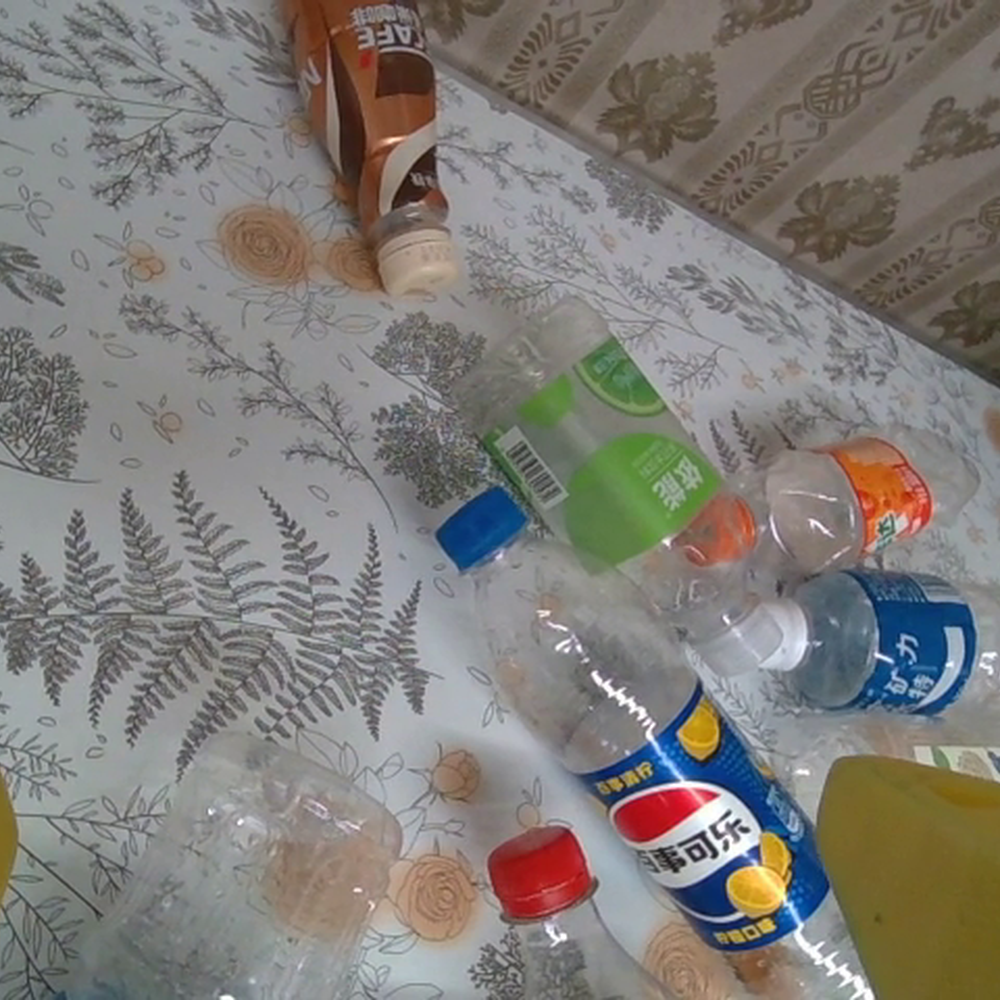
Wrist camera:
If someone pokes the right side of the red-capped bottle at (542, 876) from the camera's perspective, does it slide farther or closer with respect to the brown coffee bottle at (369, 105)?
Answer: closer
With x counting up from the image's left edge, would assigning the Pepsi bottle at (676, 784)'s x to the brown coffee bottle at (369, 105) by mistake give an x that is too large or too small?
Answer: too large
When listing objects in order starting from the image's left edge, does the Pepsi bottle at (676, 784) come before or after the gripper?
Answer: after
